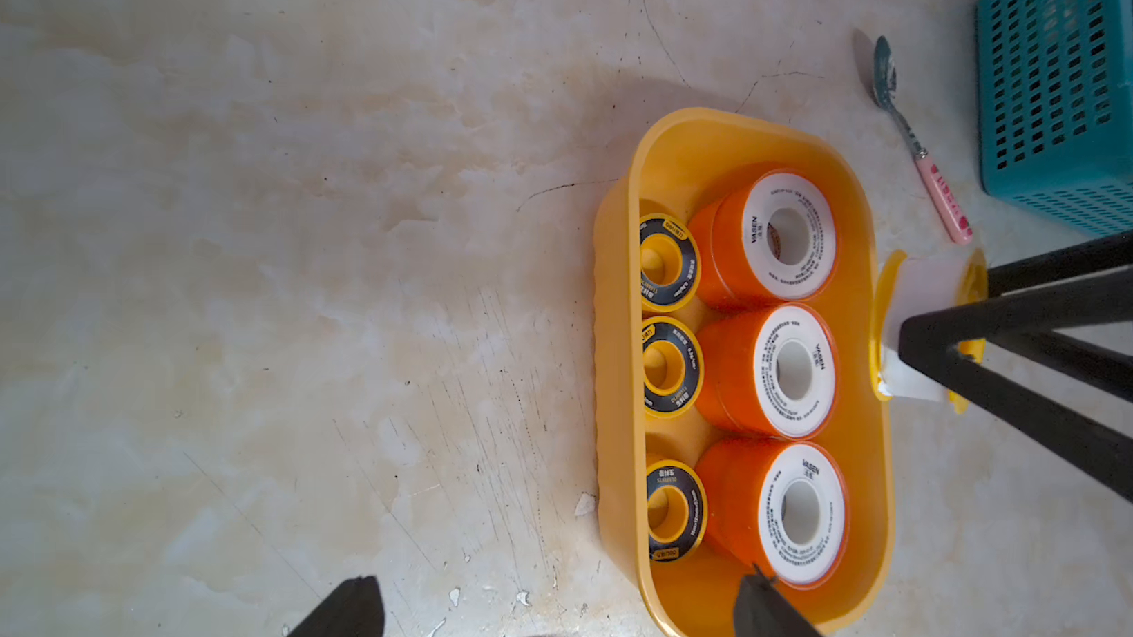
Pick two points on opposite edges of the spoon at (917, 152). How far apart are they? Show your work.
Actual span ≈ 16.2 cm
Edges: (874, 56), (958, 244)
Apparent span = sqrt((958 - 874)^2 + (244 - 56)^2) = 206 px
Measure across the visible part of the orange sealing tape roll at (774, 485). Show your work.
Actual span ≈ 7.6 cm
Edges: (707, 513), (846, 513)
Apparent span = 846 - 707 = 139 px
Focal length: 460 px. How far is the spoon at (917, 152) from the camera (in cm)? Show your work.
Depth = focal length * actual span / apparent span = 460 * 16.2 / 206 = 36.2 cm
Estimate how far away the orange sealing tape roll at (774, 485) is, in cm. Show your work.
Depth = focal length * actual span / apparent span = 460 * 7.6 / 139 = 25.2 cm
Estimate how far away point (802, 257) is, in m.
0.263
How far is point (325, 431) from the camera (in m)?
0.215
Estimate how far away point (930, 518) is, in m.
0.354
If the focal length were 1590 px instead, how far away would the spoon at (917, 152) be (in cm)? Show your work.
Depth = focal length * actual span / apparent span = 1590 * 16.2 / 206 = 125.0 cm
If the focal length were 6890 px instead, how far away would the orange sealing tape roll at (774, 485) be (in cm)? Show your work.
Depth = focal length * actual span / apparent span = 6890 * 7.6 / 139 = 376.7 cm
